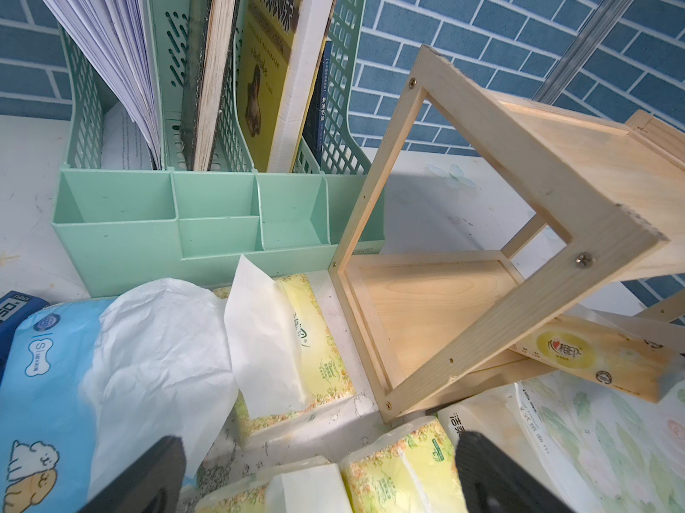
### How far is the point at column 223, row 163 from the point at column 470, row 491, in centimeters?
It's about 45.0 cm.

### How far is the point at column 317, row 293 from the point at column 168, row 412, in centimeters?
It's about 20.4 cm.

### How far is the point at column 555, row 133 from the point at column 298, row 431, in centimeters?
It's about 31.4 cm.

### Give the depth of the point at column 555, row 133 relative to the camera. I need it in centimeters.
Looks like 25.4 cm.

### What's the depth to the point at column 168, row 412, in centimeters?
Close to 15.3 cm.

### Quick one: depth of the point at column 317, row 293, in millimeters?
About 341 mm.

